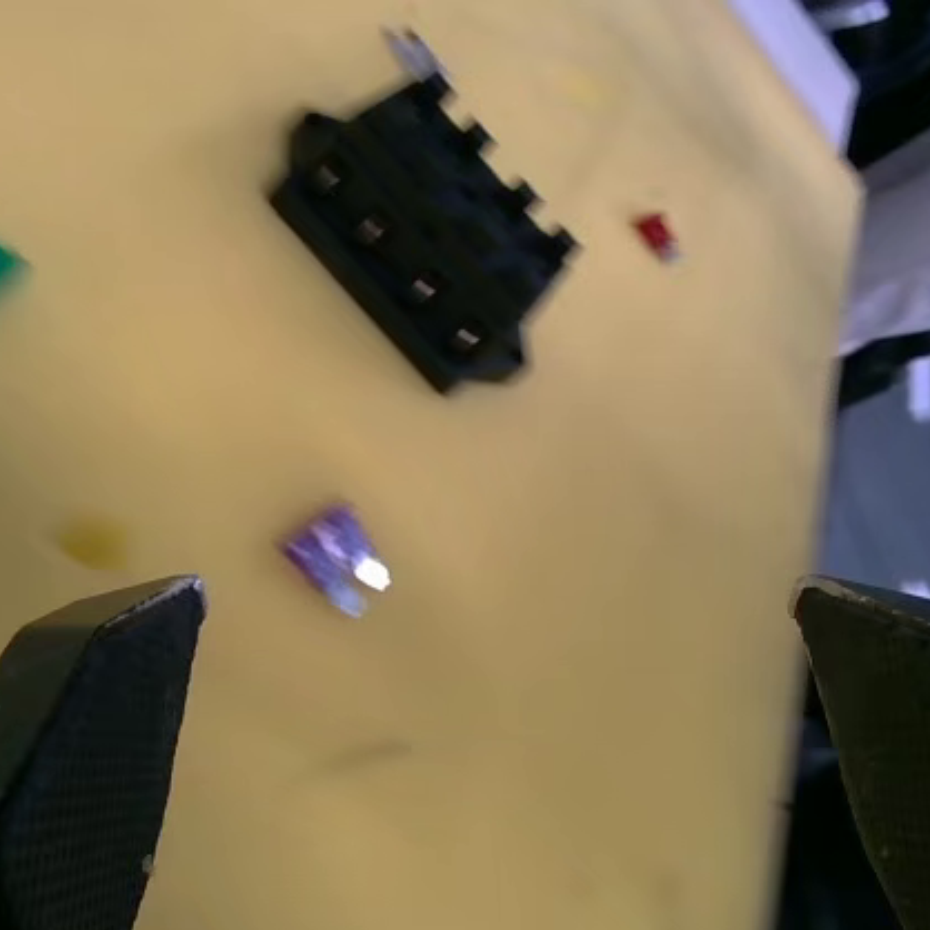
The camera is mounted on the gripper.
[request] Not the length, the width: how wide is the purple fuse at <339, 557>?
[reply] 2 centimeters
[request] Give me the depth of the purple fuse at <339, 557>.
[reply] 18 centimeters
